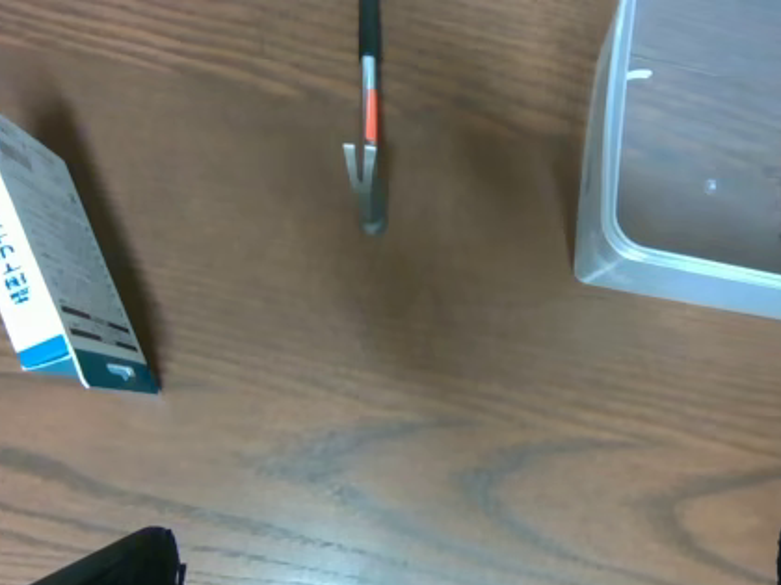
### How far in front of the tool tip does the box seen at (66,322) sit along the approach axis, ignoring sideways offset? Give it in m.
Only counting the approach direction, the box seen at (66,322) is forward of the fingertip plane by 0.167 m.

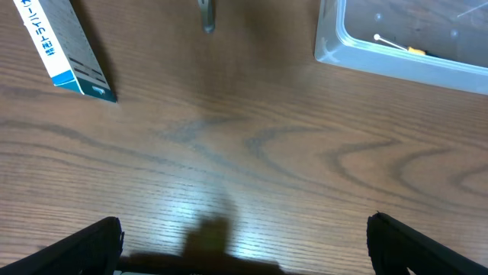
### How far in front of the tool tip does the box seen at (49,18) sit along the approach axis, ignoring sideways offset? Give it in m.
Only counting the approach direction, the box seen at (49,18) is forward of the fingertip plane by 0.196 m.

